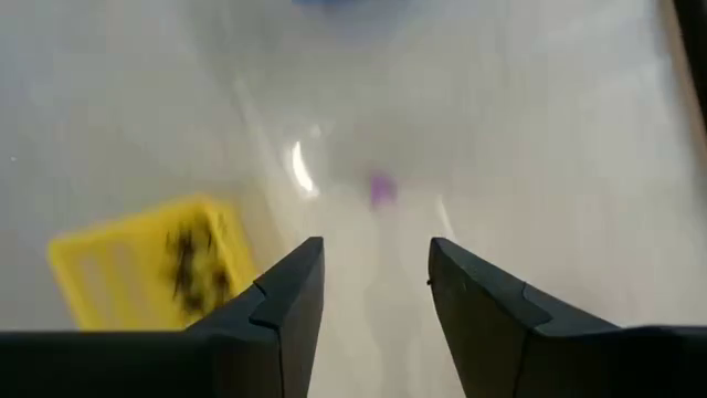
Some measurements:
Query: Distance between end-effector fingertips and the purple trinket? Give it in inches.
Result: About 6 inches.
Query: The yellow basket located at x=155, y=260, left or right of the fingertips, and how much? Give it in inches.
Result: Left: 6 inches.
Query: How far should the fingers shift up or down, in the wrist frame, to be in line with the yellow basket? Give it in inches.
Result: Down: 3 inches.
Query: Ignoring left-right and up-down, how far ahead of the fingers along the tool axis is the yellow basket? Give it in inches.
Result: About 6 inches.
